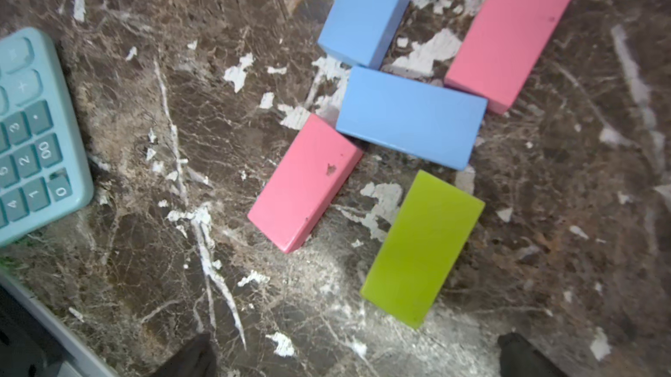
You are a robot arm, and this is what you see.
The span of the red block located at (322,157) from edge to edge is 3.1 centimetres.
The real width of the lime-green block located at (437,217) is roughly 3.0 centimetres.
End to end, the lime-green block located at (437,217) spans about 5.9 centimetres.
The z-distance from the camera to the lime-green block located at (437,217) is 12.5 centimetres.
